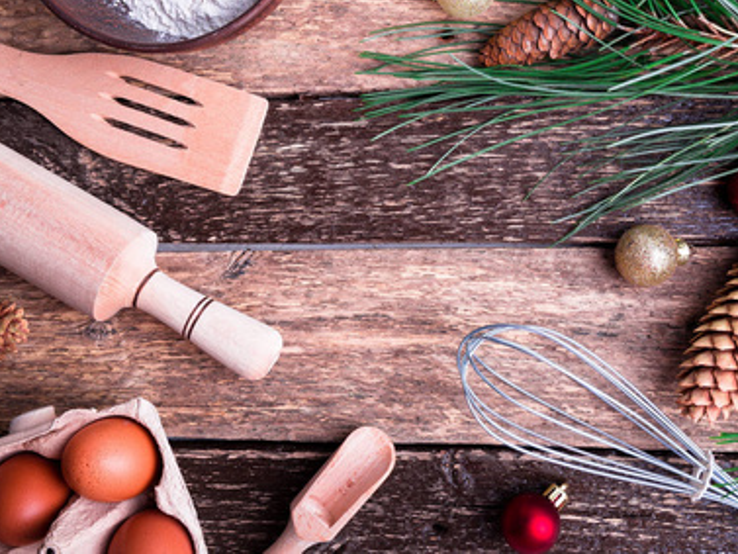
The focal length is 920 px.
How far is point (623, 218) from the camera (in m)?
0.52
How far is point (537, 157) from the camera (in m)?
0.52
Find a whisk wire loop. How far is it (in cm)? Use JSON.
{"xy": [568, 423], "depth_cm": 52.7}
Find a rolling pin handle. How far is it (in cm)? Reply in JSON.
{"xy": [212, 325], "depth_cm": 49.7}
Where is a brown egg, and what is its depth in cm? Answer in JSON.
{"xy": [110, 461], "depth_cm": 45.4}
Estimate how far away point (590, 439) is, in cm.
52.4
